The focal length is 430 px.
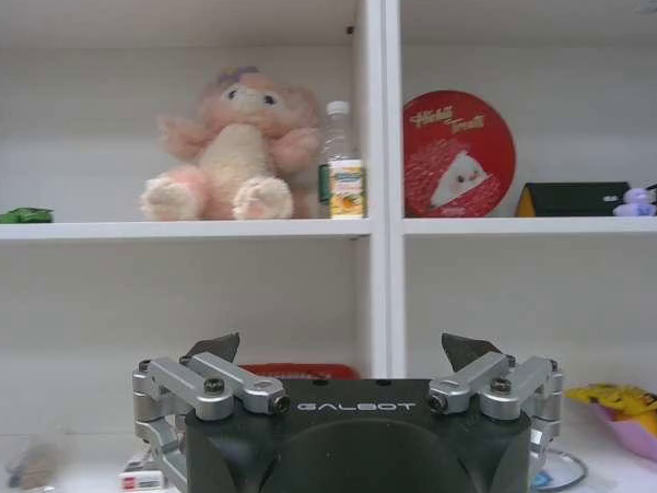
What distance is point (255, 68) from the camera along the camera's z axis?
68.3 cm

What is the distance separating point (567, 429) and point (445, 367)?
0.222 metres

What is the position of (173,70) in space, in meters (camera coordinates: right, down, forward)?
(-0.272, -0.308, 0.738)

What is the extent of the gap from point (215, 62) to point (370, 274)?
1.588 ft

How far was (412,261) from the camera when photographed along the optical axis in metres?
0.745

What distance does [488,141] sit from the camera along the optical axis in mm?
679

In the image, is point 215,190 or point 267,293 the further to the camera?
point 267,293

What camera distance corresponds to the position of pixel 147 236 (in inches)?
19.57

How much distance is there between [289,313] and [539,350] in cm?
44.3

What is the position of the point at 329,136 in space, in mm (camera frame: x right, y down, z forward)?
(1, -160, 619)

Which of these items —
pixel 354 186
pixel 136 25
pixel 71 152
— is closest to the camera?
pixel 354 186

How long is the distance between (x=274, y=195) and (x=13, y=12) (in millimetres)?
500

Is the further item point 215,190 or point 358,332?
point 358,332

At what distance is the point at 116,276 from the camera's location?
730 millimetres

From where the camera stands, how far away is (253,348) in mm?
736

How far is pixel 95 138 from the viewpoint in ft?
2.403

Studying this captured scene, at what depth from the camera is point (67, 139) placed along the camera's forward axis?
73.1 cm

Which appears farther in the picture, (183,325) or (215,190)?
(183,325)

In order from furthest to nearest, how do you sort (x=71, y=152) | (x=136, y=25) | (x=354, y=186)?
1. (x=71, y=152)
2. (x=136, y=25)
3. (x=354, y=186)

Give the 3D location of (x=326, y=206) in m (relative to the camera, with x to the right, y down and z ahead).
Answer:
(-0.003, -0.058, 0.617)

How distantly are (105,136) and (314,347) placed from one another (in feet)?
1.696

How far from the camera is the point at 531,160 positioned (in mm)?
756

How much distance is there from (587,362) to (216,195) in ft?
2.263
